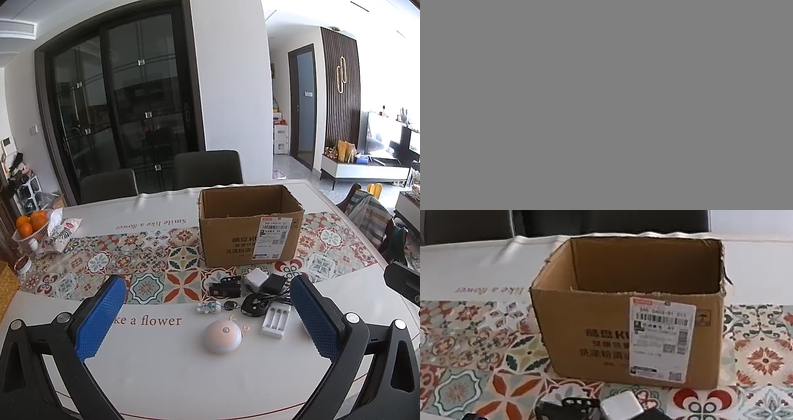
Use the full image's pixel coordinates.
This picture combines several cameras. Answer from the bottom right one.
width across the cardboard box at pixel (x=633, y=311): 22.9 cm
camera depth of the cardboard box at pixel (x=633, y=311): 43.2 cm
